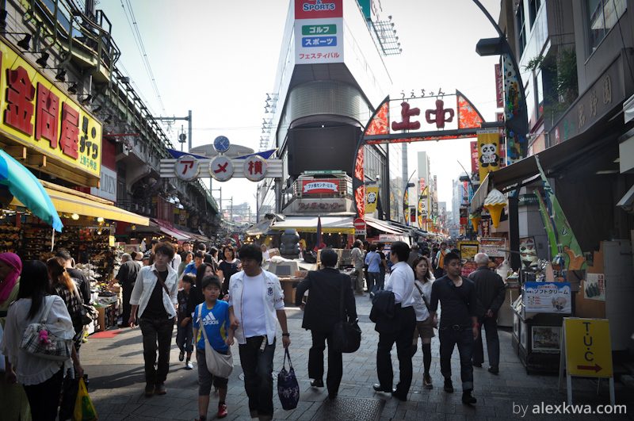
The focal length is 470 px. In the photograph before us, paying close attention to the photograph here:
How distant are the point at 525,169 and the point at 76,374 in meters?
6.81

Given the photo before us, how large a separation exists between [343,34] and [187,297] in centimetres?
3778

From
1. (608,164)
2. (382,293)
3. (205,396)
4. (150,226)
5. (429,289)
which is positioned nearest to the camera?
(205,396)

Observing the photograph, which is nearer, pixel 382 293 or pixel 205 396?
pixel 205 396

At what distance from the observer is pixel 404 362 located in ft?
17.9

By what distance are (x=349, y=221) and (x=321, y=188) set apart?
959 cm

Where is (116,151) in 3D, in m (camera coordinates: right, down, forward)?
(-8.59, -2.55, 20.05)

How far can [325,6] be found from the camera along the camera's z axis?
41.6 meters

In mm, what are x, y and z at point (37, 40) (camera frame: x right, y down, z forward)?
(-7080, -4318, 11836)

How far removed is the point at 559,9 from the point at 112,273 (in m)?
15.5

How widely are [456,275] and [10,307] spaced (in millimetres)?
4597

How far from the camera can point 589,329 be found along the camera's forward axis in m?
5.29

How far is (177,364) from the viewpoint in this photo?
7.18m

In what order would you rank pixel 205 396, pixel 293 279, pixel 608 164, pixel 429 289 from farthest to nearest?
1. pixel 293 279
2. pixel 608 164
3. pixel 429 289
4. pixel 205 396

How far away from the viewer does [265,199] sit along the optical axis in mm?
79625

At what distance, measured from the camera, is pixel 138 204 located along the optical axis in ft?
89.6

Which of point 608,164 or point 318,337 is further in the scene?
point 608,164

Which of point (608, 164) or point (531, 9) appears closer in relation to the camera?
point (608, 164)

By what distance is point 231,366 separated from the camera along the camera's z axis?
15.5ft

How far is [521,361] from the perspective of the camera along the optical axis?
23.1 feet

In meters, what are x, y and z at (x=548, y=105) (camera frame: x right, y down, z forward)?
(7.45, -3.40, 15.07)

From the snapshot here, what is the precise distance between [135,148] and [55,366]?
19.7m

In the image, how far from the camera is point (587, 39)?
413 inches
